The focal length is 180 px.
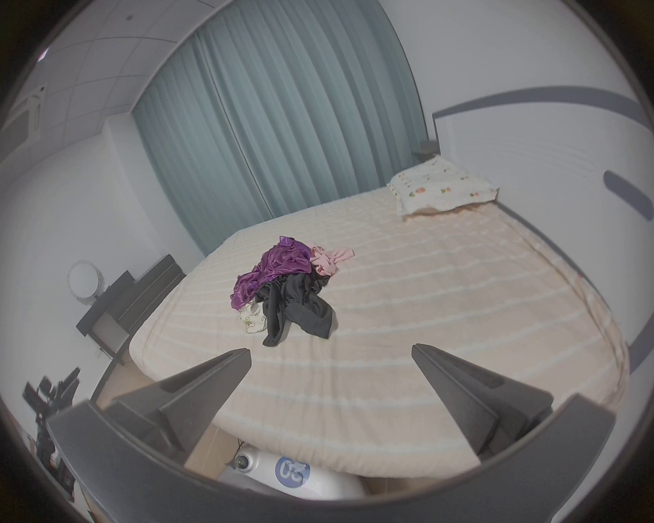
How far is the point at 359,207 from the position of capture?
1042 mm

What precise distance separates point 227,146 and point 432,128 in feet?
6.41

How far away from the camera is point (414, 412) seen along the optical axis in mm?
211

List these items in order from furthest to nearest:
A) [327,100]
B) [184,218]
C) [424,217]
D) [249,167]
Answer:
[184,218]
[249,167]
[327,100]
[424,217]

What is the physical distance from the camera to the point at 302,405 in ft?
0.93

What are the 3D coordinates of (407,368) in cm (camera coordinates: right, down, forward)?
(15.0, 19.6, 27.8)

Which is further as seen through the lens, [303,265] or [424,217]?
[424,217]

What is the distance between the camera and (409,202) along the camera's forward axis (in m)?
0.72

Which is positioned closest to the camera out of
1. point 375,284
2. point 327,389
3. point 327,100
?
point 327,389

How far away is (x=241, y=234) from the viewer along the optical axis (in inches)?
62.12

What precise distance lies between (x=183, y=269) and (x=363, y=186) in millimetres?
2791

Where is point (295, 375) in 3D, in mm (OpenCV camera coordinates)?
(-68, 248, 343)

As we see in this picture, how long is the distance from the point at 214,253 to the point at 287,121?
1370 millimetres

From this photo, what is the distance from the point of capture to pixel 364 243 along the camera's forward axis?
68.1cm

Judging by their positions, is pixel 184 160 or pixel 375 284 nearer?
pixel 375 284

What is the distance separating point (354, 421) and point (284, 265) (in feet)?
1.57

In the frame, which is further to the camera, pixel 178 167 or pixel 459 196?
pixel 178 167

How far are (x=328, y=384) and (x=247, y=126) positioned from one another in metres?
2.06

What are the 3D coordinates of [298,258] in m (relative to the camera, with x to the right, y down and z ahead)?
(-0.093, -0.009, 0.581)

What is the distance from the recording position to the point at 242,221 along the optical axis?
82.30 inches

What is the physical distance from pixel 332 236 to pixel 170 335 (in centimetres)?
91.0

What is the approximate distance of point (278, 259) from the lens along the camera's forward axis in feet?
2.06

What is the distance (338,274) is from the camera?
0.58 meters
